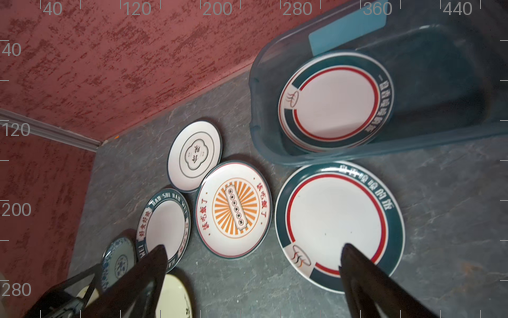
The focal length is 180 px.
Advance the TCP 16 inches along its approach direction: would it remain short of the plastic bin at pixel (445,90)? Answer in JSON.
{"result": false}
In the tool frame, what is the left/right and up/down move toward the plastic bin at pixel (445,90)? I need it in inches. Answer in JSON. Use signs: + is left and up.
{"left_in": -11.9, "up_in": 1.8}
